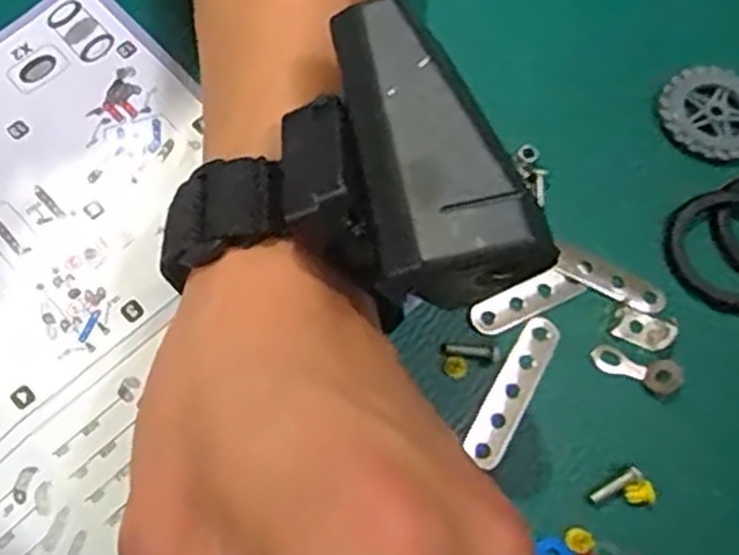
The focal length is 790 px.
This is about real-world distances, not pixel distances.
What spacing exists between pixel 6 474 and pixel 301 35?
148 mm

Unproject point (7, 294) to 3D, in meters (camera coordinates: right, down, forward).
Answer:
(-0.111, 0.006, 0.225)

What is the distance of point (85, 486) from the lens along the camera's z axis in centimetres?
21.4

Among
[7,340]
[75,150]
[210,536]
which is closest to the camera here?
[210,536]

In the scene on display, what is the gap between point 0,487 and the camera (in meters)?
0.21

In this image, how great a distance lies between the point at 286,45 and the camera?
0.684 feet

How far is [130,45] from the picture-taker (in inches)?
10.36

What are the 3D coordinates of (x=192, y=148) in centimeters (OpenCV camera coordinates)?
(-5.9, -4.3, 25.5)

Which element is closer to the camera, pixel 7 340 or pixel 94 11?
pixel 7 340

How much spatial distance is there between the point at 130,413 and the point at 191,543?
0.08 metres

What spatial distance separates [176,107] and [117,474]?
0.12 m

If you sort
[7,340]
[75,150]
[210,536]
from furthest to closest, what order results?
[75,150]
[7,340]
[210,536]

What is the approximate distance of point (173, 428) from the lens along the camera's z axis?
0.542 ft

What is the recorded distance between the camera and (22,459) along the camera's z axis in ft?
0.70

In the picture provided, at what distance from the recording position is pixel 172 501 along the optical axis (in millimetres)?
159

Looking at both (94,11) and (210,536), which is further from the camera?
(94,11)

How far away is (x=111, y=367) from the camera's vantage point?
0.23 meters

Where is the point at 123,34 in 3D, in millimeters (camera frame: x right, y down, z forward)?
(-87, -87, 264)

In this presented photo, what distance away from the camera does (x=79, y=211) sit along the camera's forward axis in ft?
0.79

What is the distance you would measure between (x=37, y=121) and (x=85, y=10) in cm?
4.7

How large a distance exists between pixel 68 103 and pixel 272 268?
0.393 feet

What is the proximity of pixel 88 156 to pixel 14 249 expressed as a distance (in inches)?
1.59
